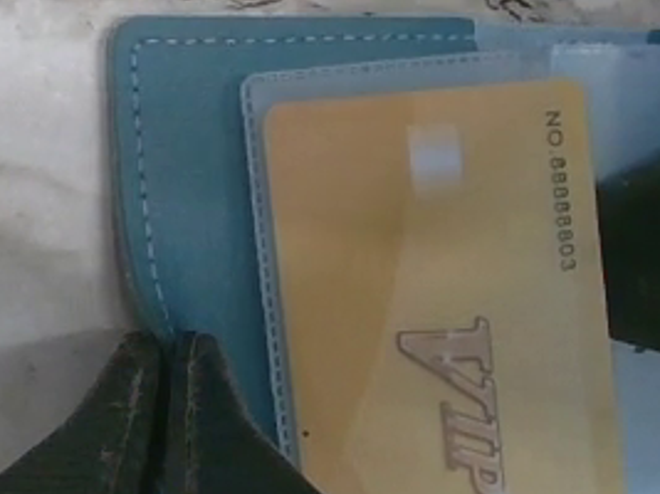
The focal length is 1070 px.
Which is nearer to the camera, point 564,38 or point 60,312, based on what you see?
point 60,312

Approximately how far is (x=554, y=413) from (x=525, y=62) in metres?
0.056

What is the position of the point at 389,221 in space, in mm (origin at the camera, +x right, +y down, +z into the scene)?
(8, -4, 159)

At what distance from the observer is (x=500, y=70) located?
0.172 metres

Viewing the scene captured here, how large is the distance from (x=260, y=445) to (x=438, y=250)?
0.067 metres

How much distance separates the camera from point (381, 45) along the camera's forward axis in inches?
6.57

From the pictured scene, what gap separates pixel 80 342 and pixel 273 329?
28mm

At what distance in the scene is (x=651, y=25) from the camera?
0.200 meters

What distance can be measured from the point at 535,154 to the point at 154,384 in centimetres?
7.5

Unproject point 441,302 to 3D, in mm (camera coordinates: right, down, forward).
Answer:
(16, 8, 162)

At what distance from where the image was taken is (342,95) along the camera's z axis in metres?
0.157

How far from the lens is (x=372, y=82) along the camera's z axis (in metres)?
0.161

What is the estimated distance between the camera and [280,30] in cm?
15.8

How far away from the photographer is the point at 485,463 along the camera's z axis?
0.166 m

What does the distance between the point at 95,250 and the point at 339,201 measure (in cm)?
3.6

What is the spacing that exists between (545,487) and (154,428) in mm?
81

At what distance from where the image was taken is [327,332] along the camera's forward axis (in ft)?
0.513

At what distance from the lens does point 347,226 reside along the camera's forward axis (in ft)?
0.514

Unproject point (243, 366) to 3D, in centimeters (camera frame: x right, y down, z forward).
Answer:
(-1.3, 1.7, 15.5)
